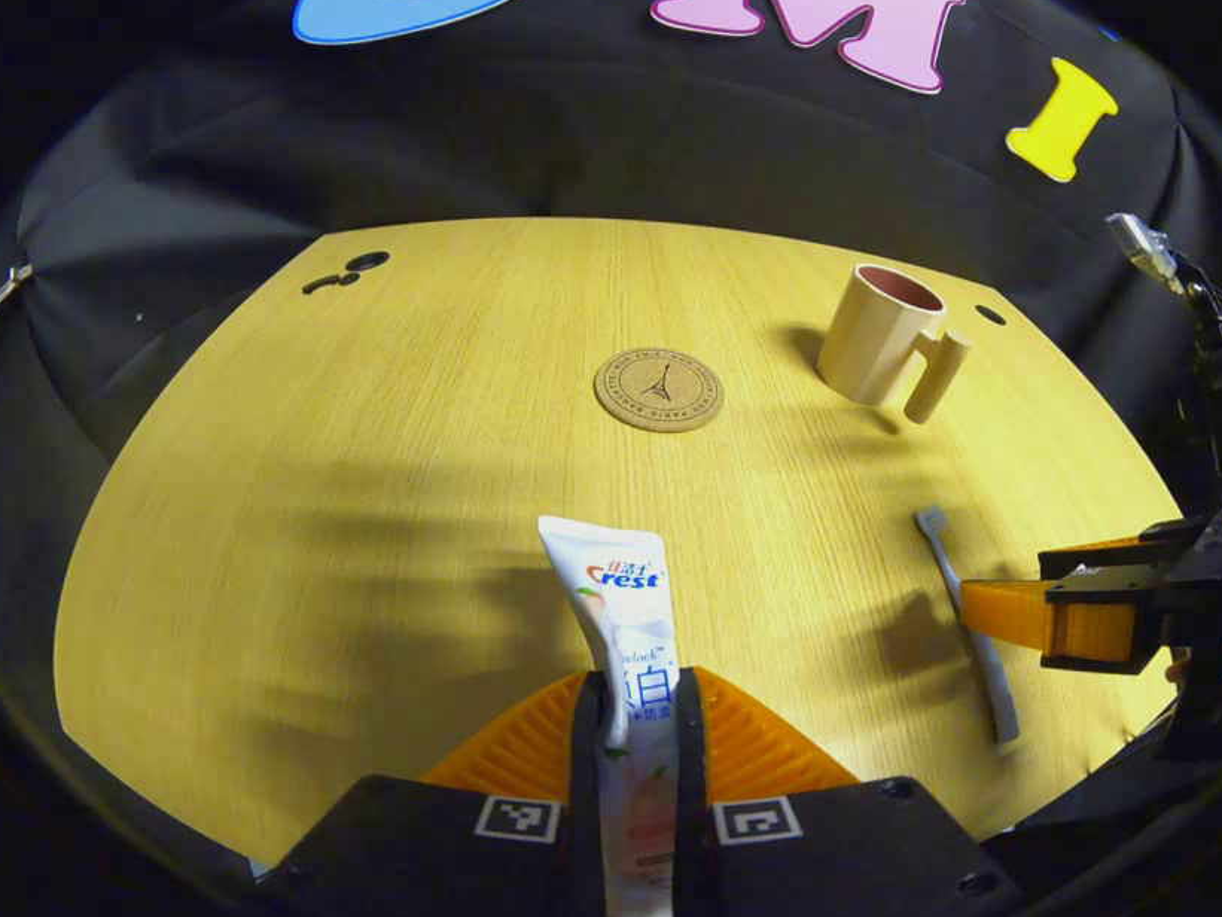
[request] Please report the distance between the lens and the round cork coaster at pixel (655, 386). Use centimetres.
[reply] 32.4 cm
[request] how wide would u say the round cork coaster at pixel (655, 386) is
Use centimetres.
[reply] 8.8 cm
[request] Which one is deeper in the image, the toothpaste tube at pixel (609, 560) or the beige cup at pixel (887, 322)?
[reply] The beige cup
